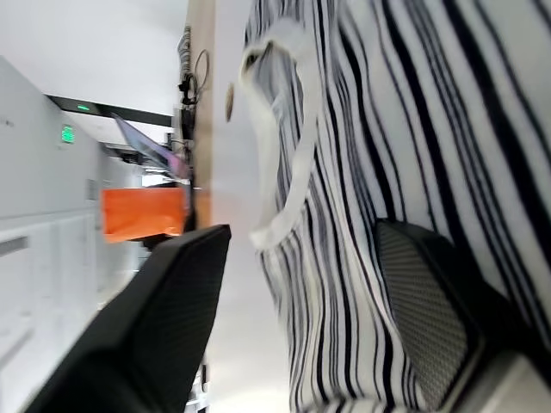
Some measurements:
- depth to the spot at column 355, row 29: 11.7 cm
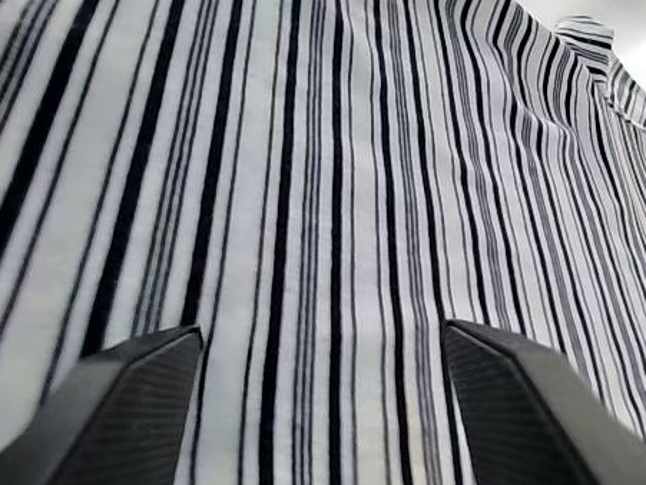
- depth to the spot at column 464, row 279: 17.5 cm
